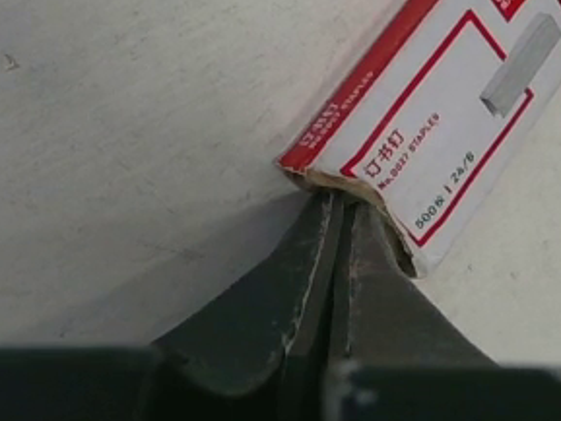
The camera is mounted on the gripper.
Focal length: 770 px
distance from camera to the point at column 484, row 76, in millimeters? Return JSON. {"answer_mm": 151}
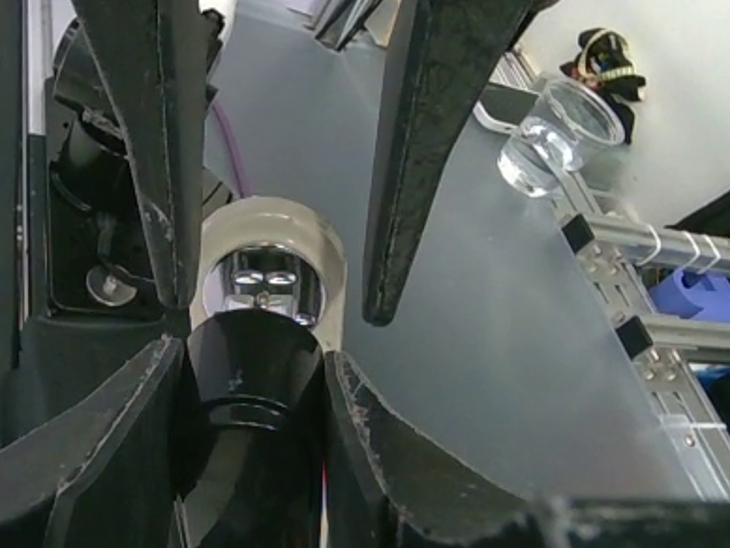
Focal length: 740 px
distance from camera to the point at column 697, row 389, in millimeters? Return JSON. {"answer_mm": 698}
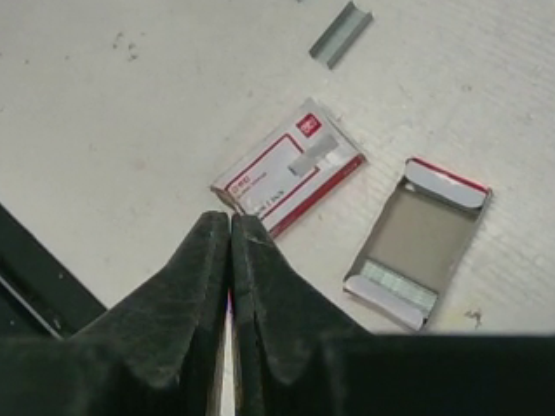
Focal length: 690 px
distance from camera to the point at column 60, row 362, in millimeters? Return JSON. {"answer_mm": 35}
